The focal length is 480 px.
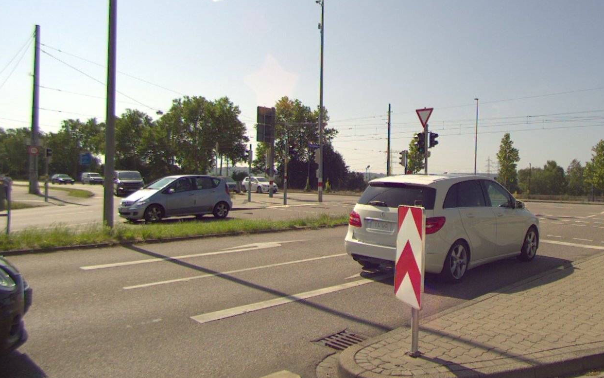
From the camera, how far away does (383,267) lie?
7547mm

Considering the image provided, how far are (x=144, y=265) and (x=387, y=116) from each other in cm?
6254

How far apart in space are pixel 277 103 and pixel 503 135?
36327 millimetres

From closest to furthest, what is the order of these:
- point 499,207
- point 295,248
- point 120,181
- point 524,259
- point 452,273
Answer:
point 452,273
point 499,207
point 524,259
point 295,248
point 120,181

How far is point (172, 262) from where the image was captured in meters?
8.04

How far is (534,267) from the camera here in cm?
757

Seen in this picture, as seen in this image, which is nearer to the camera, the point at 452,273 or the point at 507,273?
the point at 452,273

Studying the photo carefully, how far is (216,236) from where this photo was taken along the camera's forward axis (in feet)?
36.6

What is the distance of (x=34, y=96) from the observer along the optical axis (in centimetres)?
3779

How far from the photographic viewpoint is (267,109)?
35014 mm

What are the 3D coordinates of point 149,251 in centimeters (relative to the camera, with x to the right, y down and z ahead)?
(-274, 110, 916)

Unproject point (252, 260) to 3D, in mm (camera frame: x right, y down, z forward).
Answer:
(-801, 1149, 8224)

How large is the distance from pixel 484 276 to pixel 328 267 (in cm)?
241

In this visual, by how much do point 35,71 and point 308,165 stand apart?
4472 centimetres

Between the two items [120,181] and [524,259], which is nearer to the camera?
[524,259]

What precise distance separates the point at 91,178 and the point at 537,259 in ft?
254

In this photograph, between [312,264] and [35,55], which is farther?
[35,55]

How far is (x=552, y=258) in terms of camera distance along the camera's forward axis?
27.2ft

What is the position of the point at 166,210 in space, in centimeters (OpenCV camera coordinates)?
(-458, 71, 1715)

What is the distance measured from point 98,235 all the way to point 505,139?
56.9 meters

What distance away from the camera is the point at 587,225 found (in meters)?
14.2

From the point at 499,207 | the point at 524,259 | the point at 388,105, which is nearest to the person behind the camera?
the point at 499,207

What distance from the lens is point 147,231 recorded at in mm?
10556
